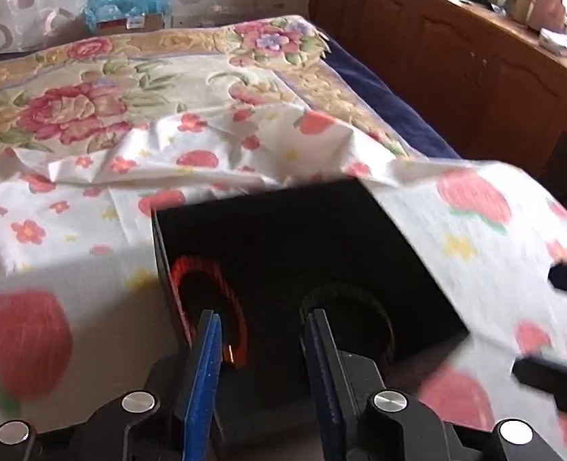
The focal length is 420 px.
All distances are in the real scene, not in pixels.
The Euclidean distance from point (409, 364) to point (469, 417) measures 8cm.
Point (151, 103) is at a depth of 91cm.
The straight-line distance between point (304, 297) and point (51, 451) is 20cm.
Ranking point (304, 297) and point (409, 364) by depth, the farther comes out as point (304, 297).
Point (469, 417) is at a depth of 21cm.
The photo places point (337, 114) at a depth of 97cm.
